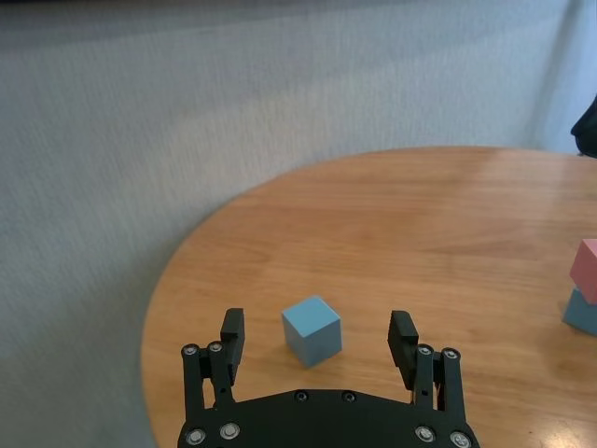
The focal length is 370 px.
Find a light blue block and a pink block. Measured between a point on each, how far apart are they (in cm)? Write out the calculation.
Light blue block: at (581, 313), depth: about 24.4 cm
Pink block: at (583, 273), depth: about 23.5 cm
Difference across the image: about 2.9 cm
Depth difference = 24.4 - 23.5 = 0.9 cm
Distance = sqrt(difference across the image^2 + depth difference^2) = sqrt(2.9^2 + 0.9^2) = 3.0 cm
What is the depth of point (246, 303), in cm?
31.2
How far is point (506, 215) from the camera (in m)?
0.387
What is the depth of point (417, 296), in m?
0.297
